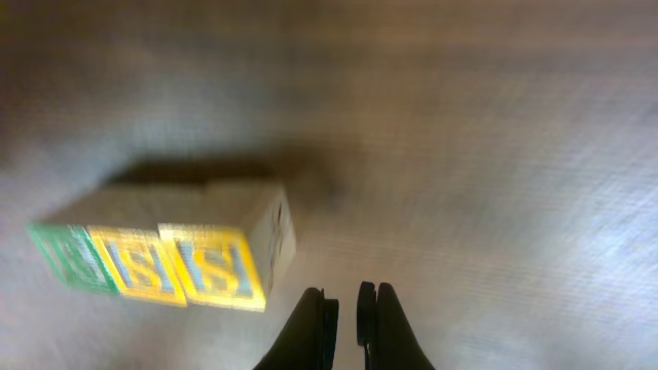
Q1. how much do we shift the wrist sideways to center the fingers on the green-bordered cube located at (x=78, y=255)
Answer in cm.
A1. Just about 8.9 cm to the left.

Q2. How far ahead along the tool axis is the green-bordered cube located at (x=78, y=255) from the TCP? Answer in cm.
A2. The green-bordered cube located at (x=78, y=255) is 2.5 cm ahead.

